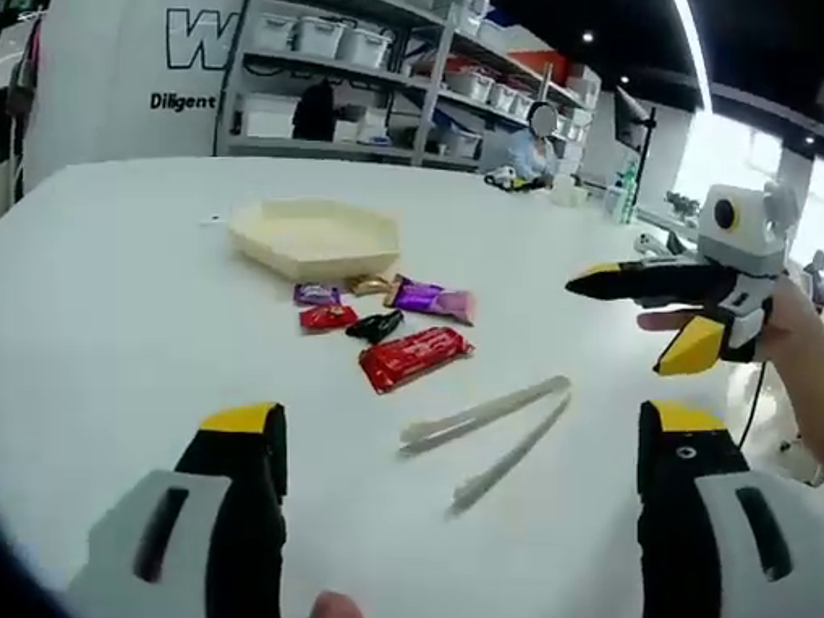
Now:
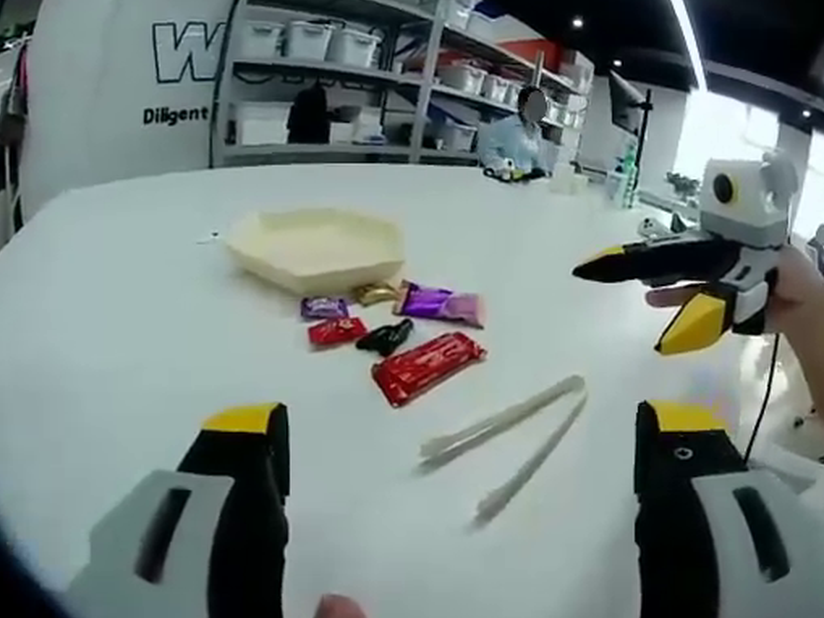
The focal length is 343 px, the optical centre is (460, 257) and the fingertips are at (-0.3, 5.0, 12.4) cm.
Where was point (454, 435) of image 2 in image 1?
[435, 423]
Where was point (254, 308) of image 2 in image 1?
[251, 291]
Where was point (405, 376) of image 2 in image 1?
[392, 363]
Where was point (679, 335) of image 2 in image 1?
[677, 357]
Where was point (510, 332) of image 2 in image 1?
[499, 331]
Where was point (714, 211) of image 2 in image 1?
[714, 236]
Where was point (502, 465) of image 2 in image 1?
[483, 456]
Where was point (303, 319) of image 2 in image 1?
[296, 304]
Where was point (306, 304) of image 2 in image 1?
[299, 290]
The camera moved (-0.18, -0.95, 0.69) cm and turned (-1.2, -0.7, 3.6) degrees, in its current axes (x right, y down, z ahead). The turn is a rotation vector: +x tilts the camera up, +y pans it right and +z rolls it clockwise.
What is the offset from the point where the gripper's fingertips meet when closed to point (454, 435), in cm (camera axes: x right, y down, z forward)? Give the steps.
In image 1: (435, 423)
Lens distortion: too large to triangulate
Depth by eye ≈ 18.2 cm
Right of the camera ≈ -0.4 cm
Down from the camera ≈ 10.5 cm
Offset = (right, down, depth) − fingertips = (-0.4, 10.5, 18.2) − (-0.3, 5.0, 12.4) = (-0.1, 5.5, 5.8) cm
Between the fingers? no
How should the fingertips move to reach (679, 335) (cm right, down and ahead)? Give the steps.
In image 1: (677, 357)
Lens distortion: too large to triangulate
Depth by eye ≈ 15.4 cm
Right of the camera ≈ 11.8 cm
Down from the camera ≈ 4.2 cm
Offset = (right, down, depth) − fingertips = (11.8, 4.2, 15.4) − (-0.3, 5.0, 12.4) = (12.1, -0.8, 3.0) cm
Between the fingers? no
